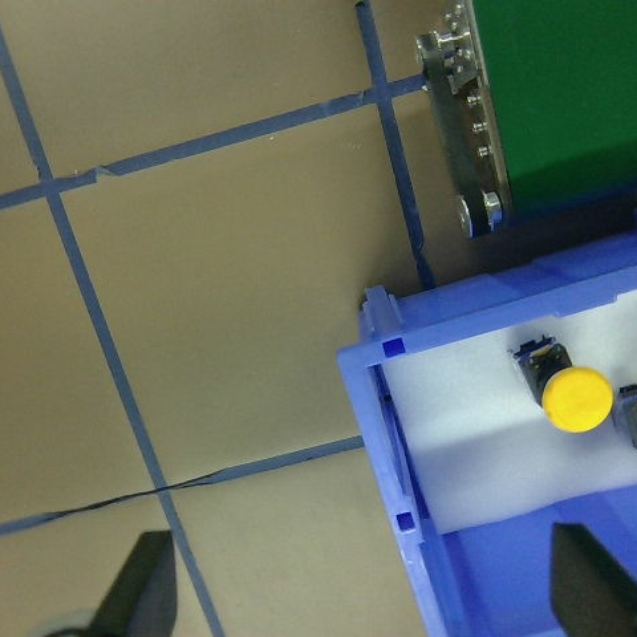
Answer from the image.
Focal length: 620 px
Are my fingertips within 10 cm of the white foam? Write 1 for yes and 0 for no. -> 0
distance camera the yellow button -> About 34.0 cm
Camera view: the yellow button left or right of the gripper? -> Right
